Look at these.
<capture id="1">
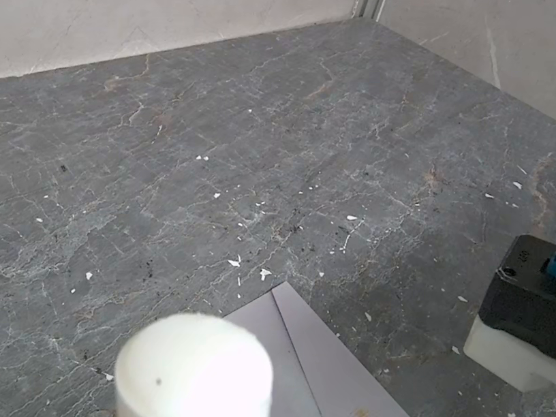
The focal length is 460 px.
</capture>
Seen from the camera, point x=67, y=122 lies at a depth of 44 cm.
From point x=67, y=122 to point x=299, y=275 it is 27 cm.
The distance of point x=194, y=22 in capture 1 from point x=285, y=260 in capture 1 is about 41 cm.
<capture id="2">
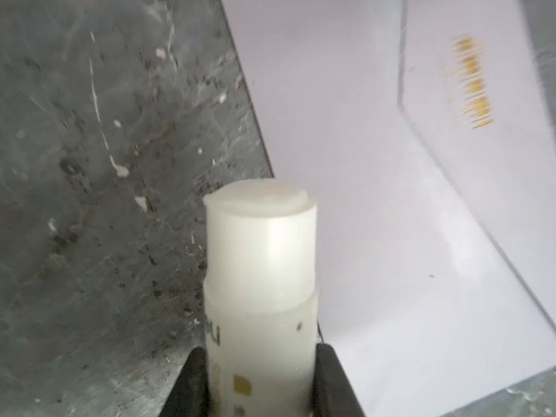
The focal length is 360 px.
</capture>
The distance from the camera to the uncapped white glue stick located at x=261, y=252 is 7 cm.
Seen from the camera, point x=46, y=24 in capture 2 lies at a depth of 11 cm.
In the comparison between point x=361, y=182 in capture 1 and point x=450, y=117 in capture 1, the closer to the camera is point x=361, y=182 in capture 1.
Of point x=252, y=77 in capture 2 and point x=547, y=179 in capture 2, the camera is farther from point x=547, y=179 in capture 2.
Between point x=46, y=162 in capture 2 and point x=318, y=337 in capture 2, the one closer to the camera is point x=46, y=162 in capture 2.
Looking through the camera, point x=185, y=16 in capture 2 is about 12 cm away.
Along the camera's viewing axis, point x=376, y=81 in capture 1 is 65 cm out.
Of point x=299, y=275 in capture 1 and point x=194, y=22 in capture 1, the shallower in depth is point x=299, y=275 in capture 1.
